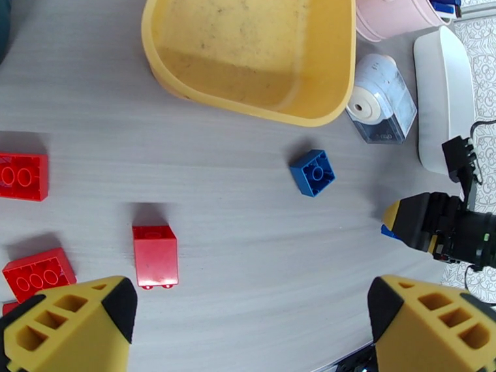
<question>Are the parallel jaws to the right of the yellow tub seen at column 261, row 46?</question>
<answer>no</answer>
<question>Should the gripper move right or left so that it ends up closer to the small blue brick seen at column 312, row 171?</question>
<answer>right</answer>
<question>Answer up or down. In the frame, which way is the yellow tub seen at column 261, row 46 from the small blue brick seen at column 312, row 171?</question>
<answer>up</answer>
